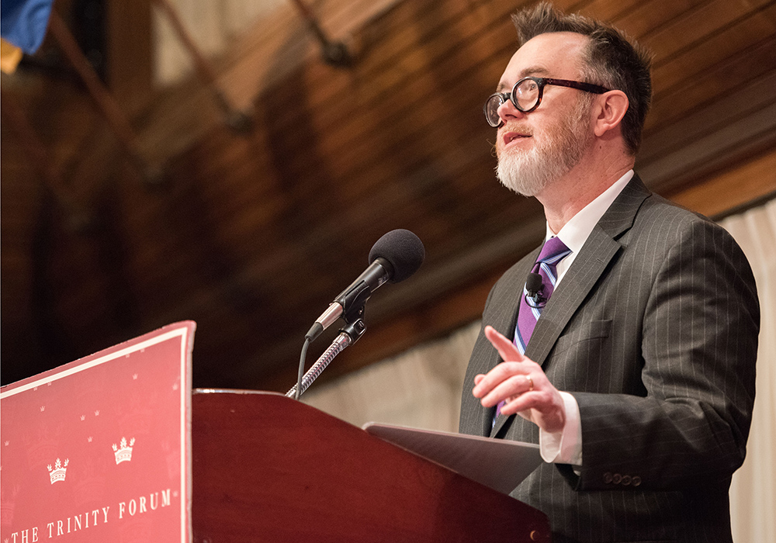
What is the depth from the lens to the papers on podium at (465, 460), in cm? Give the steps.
Edge pixels: (362, 427), (540, 453)
Actual size across the view ~ 21.2 cm
Size in pixels = sqrt((540 - 362)**2 + (453 - 427)**2) = 180 px
Focal length ~ 2890 px
Distance = focal length * actual size / size in pixels = 2890 * 21.2 / 180 = 340.4 cm
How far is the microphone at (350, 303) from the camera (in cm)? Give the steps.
Edge pixels: (404, 229), (310, 342)
Actual size across the view ~ 18.5 cm
Size in pixels = sqrt((404 - 310)**2 + (342 - 229)**2) = 147 px
Distance = focal length * actual size / size in pixels = 2890 * 18.5 / 147 = 363.7 cm
